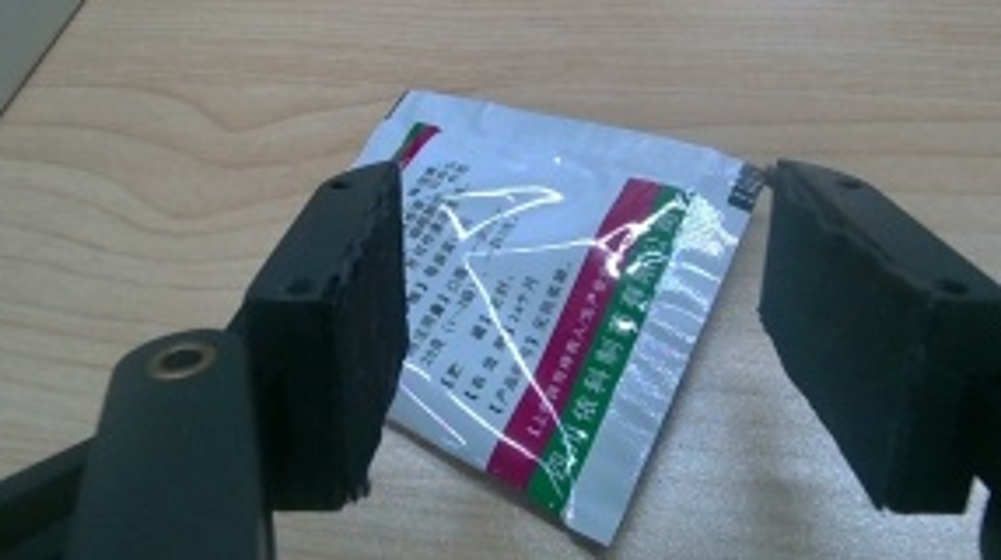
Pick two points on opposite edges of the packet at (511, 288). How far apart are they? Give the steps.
Real size ≈ 6.7 cm
Edge pixels: (445, 447), (580, 124)
Apparent size = √((580 - 445)² + (447 - 124)²) = 350 px
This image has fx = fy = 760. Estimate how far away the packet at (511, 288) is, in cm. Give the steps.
Depth = focal length · real size / apparent size = 760 · 6.7 / 350 = 14.5 cm
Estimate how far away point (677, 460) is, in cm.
12.5
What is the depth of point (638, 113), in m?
0.168
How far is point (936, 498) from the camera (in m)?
0.075
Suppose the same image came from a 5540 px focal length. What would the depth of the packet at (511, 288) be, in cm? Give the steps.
Depth = focal length · real size / apparent size = 5540 · 6.7 / 350 = 106.1 cm
